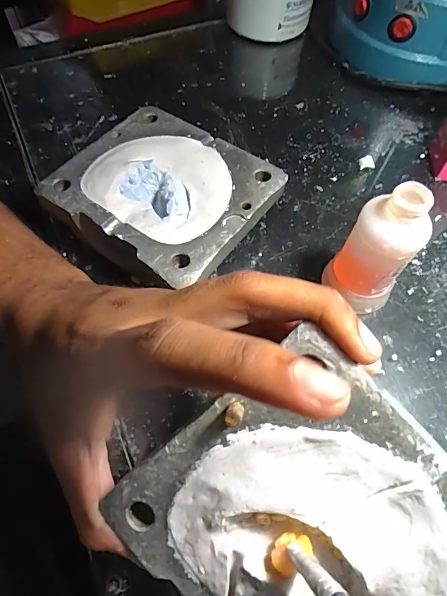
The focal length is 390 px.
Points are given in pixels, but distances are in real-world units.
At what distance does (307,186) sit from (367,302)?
0.114 meters

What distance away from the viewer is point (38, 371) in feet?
0.577

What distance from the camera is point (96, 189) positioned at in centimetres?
25.2

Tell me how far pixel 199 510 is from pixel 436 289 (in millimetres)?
218

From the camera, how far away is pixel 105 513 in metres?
0.161

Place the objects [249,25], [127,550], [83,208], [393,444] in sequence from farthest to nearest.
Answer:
[249,25], [83,208], [127,550], [393,444]

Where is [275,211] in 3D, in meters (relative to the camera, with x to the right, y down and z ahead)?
(0.041, -0.069, 0.313)

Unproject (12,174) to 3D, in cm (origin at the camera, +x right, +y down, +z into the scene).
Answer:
(-17.4, -10.3, 31.6)

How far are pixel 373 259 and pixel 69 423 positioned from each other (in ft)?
0.577

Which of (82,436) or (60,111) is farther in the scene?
(60,111)

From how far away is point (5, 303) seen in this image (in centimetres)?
19.9

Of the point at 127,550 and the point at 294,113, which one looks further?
the point at 294,113

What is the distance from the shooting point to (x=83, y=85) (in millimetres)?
377

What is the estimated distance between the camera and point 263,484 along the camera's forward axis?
5.69 inches

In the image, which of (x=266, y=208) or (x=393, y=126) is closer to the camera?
(x=266, y=208)

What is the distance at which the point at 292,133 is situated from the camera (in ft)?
1.135

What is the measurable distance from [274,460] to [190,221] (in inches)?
6.03

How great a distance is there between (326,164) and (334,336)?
0.786 ft

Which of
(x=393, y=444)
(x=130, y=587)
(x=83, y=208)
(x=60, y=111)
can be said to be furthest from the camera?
(x=60, y=111)

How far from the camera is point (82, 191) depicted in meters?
0.252

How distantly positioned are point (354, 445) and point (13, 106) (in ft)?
1.286

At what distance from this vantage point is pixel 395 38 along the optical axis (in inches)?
13.73

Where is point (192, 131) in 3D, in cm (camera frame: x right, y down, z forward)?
(-2.3, -12.2, 28.4)
